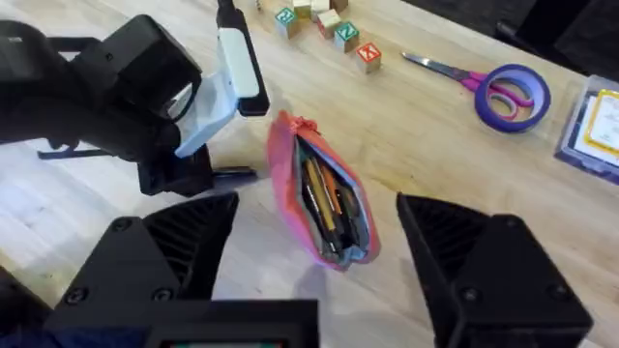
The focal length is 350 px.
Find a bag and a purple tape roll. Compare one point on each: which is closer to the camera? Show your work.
Bag: at (321, 198), depth: about 46.7 cm
Purple tape roll: at (515, 72), depth: about 51.8 cm
Compare the depths: 46.7 < 51.8
Closer: bag
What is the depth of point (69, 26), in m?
0.65
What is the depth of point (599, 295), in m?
0.44
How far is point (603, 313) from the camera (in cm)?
43.6
